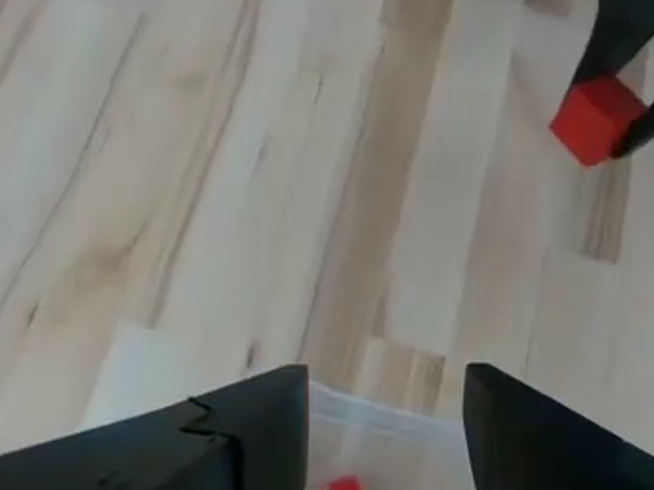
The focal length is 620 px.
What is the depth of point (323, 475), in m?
0.316
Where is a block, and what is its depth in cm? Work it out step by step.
Location: (601, 107)
Opposite edges: (570, 91), (619, 140)
Apparent span = √((619 − 570)² + (140 − 91)²) = 69 px
Actual span ≈ 3.4 cm
Depth = focal length × actual span / apparent span = 620 × 3.4 / 69 = 30.6 cm
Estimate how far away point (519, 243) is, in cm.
35.7
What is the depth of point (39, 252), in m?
0.334
